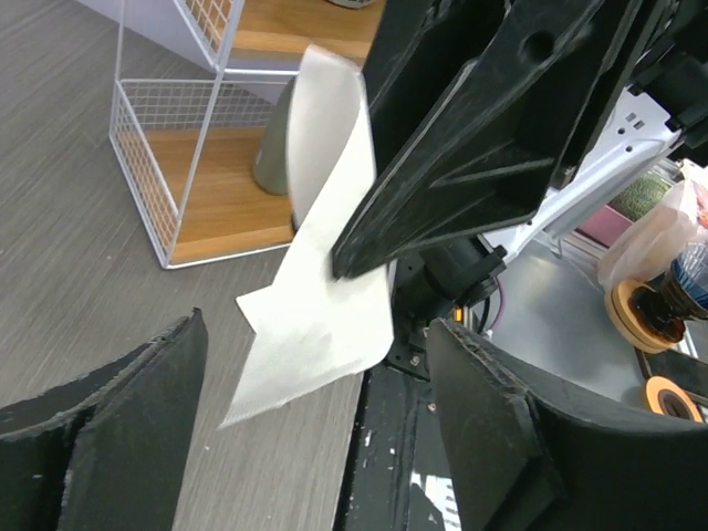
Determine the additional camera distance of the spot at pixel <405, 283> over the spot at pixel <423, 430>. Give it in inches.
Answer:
3.4
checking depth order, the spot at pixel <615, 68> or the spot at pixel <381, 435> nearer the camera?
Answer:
spot at pixel <615, 68>
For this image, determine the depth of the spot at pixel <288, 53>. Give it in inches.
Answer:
13.9
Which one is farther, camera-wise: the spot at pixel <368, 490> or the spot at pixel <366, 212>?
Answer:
spot at pixel <368, 490>
